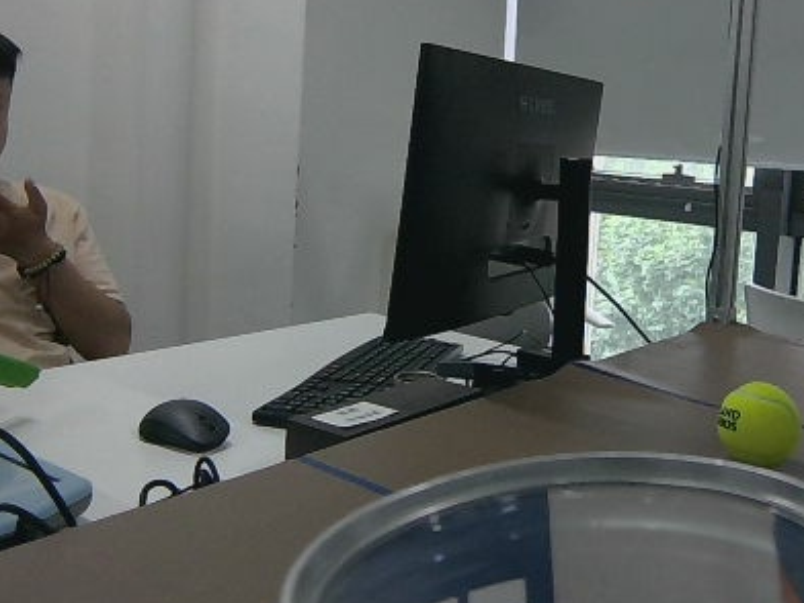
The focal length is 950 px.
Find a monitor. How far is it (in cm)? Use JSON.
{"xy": [503, 132], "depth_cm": 114.3}
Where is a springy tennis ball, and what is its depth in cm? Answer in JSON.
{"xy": [757, 413], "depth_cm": 77.7}
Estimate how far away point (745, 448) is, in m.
0.778
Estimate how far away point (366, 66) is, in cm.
250.1
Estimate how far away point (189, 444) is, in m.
1.020
